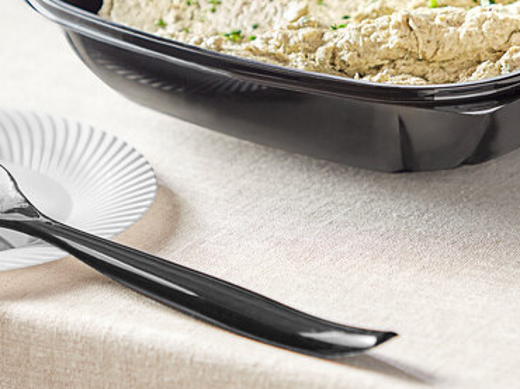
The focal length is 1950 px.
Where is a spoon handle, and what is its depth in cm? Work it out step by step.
Location: (208, 295)
Endpoints: (0, 222), (368, 348)
Apparent span = √((368 − 0)² + (348 − 222)²) = 389 px
Real span ≈ 14.2 cm
Distance from the camera = focal length × real span / apparent span = 1950 × 14.2 / 389 = 71.2 cm
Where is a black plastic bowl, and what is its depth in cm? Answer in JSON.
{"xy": [370, 104], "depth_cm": 74.2}
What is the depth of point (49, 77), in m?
0.899
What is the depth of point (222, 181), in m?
0.810
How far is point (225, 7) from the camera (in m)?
0.820
